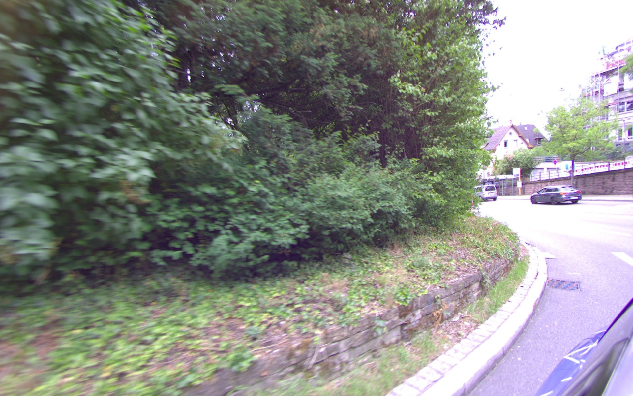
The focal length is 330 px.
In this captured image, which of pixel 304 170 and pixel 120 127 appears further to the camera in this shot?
pixel 304 170

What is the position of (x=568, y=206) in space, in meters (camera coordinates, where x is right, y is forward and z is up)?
(17.92, 22.93, -0.82)

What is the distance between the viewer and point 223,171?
10.8ft

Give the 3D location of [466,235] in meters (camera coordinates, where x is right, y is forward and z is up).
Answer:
(2.85, 6.05, -0.74)

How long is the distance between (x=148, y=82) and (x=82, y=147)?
67 centimetres

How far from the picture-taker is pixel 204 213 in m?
3.00

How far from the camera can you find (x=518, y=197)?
115 feet

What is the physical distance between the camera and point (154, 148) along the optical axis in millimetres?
2884

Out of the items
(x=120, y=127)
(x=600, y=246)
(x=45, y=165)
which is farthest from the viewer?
(x=600, y=246)

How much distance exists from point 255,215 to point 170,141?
961mm

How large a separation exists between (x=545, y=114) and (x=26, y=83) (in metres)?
39.1

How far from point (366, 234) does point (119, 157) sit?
3577 mm

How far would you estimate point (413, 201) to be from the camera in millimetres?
4950

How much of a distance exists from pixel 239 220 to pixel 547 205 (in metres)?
29.1

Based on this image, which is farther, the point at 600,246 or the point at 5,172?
the point at 600,246

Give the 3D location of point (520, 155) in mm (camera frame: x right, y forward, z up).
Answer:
(33505, 52648, 6051)

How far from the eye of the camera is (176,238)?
3.50 m

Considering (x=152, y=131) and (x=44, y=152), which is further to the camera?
(x=152, y=131)

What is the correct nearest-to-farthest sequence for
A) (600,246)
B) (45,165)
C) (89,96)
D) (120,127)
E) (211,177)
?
(45,165) < (89,96) < (120,127) < (211,177) < (600,246)

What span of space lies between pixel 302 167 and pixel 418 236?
100 inches

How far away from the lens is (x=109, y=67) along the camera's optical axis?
7.32 ft

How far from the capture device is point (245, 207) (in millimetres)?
3171

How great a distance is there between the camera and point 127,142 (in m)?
2.21
